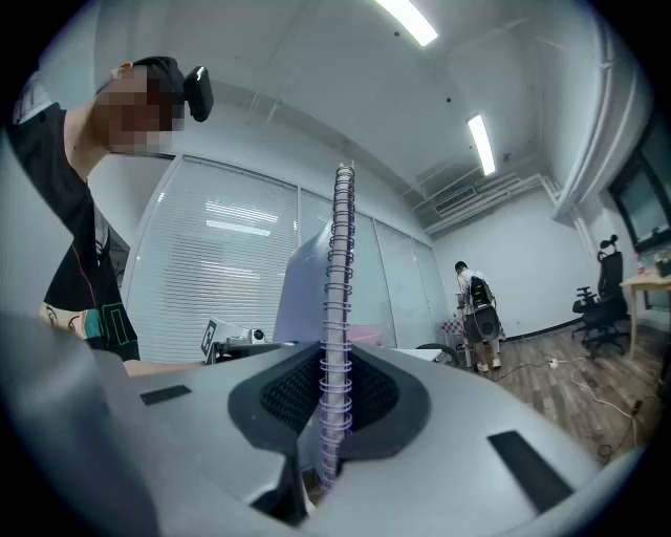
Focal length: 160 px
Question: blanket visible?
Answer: no

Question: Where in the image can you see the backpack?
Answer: (478, 305)

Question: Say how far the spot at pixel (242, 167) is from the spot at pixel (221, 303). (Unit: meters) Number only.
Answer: 1.11

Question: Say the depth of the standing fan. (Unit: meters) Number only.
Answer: not in this picture

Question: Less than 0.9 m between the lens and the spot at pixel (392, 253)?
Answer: no

